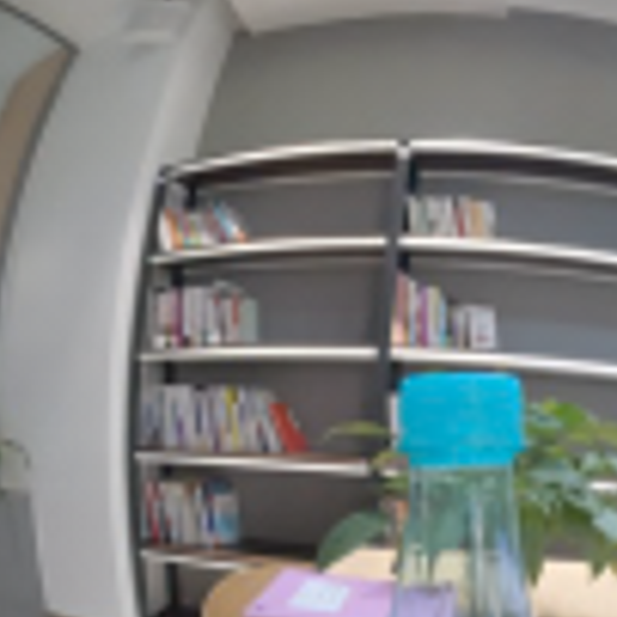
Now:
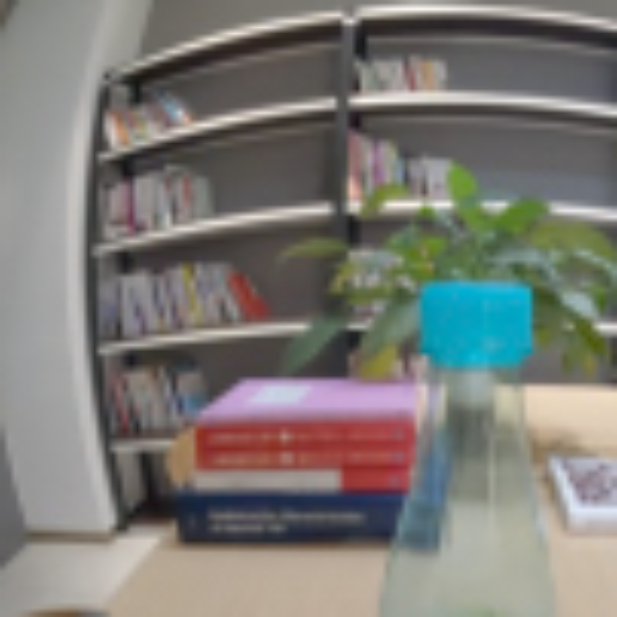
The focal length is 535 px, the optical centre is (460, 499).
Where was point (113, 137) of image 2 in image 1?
[166, 239]
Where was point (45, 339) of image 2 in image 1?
[84, 434]
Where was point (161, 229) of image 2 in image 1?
[208, 346]
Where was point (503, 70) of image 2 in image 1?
[549, 215]
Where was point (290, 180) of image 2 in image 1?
[336, 315]
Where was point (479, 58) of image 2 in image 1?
[526, 201]
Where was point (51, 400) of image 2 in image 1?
[85, 496]
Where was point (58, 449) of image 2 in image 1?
[86, 544]
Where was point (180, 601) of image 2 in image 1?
out of view
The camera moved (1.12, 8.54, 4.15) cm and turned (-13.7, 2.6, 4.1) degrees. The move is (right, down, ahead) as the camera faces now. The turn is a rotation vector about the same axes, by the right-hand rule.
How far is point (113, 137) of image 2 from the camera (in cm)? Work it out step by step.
Same point in image 1: (166, 239)
Lens distortion: too large to triangulate
Depth by eye ≈ 141.2 cm
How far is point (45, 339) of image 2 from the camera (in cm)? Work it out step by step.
Same point in image 1: (84, 434)
Lens distortion: too large to triangulate
Depth by eye ≈ 159.0 cm
